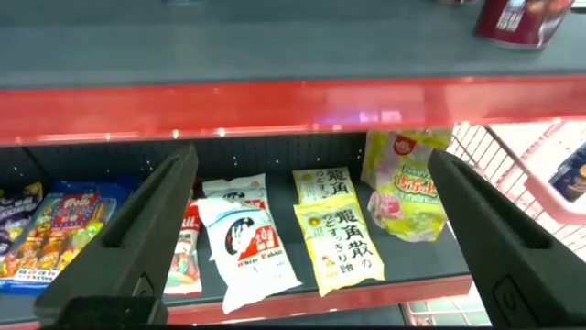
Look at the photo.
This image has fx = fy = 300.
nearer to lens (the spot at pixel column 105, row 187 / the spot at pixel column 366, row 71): spot at pixel column 366, row 71
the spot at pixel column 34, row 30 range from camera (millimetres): 269
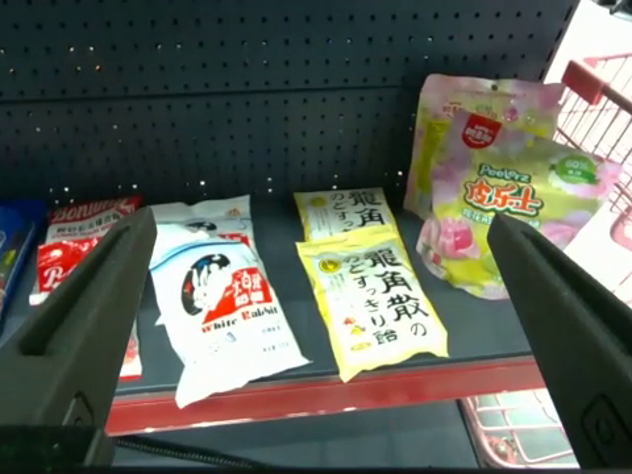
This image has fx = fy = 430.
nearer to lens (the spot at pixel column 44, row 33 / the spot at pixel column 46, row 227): spot at pixel column 44, row 33
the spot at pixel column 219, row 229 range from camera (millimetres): 476
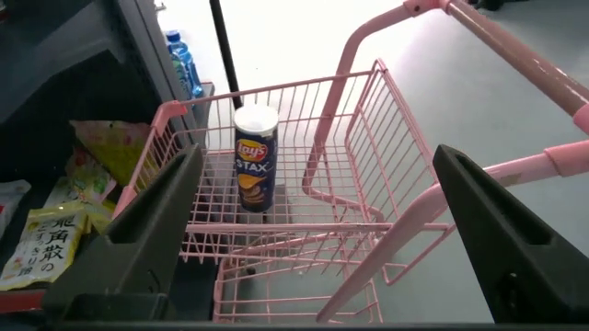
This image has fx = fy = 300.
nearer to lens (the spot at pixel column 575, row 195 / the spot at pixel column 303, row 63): spot at pixel column 575, row 195
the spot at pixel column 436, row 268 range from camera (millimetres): 982
